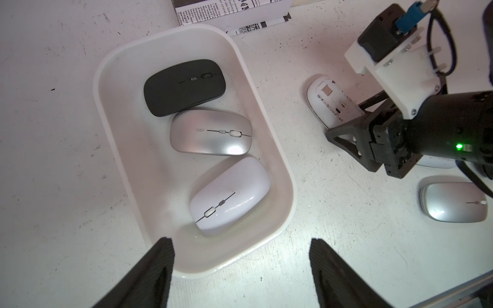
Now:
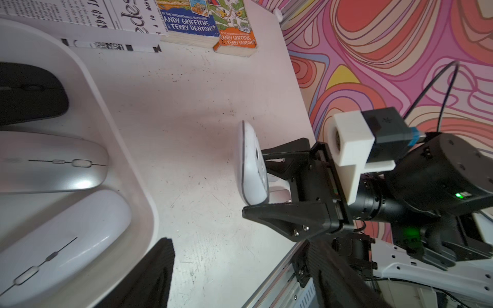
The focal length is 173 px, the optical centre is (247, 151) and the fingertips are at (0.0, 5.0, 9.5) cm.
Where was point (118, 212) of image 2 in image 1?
[260, 177]
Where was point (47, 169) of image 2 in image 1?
[216, 137]
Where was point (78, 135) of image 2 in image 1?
[232, 111]
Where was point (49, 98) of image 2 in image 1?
[215, 82]
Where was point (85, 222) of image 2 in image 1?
[239, 181]
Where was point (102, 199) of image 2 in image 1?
[248, 164]
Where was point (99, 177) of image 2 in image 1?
[246, 146]
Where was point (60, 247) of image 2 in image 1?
[226, 197]
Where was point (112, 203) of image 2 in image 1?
[255, 169]
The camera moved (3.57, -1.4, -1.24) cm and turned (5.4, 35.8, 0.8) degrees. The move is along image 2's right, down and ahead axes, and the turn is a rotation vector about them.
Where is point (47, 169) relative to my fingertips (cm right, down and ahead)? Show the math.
Match in image 1: (216, 137)
Lens distortion: small, but non-square pixels can throw off triangulation
Estimated depth ≈ 17.2 cm
Right of the camera = (x − centre x) × depth / focal length = (47 − 247) × 17.2 / 173 = -19.9 cm
Down from the camera = (y − centre y) × depth / focal length = (169 − 151) × 17.2 / 173 = 1.8 cm
Offset = (right, down, depth) − fingertips = (-19.9, 1.8, 17.2) − (0.0, 5.0, 9.5) = (-19.9, -3.2, 7.7) cm
Between the fingers? no
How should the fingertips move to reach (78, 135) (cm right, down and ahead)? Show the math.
Match in image 1: (232, 111)
Lens distortion: small
Without the rotation = (232, 111) rotated by (-5.4, -35.8, -0.8) degrees = (99, 120)
Shift in x = 99 − 78 = 21 px
Pixels from centre = 99 − 247 = -148 px
Depth = (focal length × move right − pixels from centre × move ahead) / shift = (173 × 3.57 − (-148) × (-1.24)) / 21 = (617.61 − 183.52) / 21 = 434.09 / 21 = 20.7 cm
Right of the camera = (x − centre x) × depth / focal length = (78 − 247) × 20.7 / 173 = -20.2 cm
Down from the camera = (y − centre y) × depth / focal length = (135 − 151) × 20.7 / 173 = -1.9 cm
Offset = (right, down, depth) − fingertips = (-20.2, -1.9, 20.7) − (0.0, 5.0, 9.5) = (-20.2, -6.9, 11.2) cm
Between the fingers? no
